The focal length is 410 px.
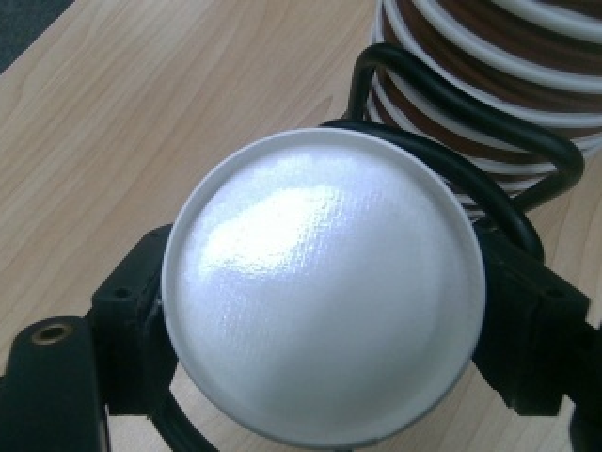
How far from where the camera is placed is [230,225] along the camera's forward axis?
7.5 cm

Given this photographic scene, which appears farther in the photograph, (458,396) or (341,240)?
(458,396)

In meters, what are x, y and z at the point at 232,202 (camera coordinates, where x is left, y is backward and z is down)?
(0.013, -0.075, -0.004)

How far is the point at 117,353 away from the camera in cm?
6.7

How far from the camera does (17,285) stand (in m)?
0.216

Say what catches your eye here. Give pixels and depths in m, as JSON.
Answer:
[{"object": "white cup", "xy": [320, 283], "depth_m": 0.072}]

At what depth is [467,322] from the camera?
71 mm

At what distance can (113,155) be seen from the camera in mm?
237

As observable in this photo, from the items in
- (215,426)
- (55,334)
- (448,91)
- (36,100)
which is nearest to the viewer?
(55,334)

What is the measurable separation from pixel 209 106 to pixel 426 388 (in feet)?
0.716

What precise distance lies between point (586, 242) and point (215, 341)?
0.755 feet

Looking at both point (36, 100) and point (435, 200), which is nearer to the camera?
point (435, 200)

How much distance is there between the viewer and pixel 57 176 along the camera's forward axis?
0.766 ft

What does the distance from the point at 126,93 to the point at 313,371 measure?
23.7 cm

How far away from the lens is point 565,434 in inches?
8.00

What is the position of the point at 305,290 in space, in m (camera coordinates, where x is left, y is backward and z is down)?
(-0.001, -0.072, 0.011)

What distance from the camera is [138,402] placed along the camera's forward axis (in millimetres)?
69

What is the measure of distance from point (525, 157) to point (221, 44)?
0.671ft
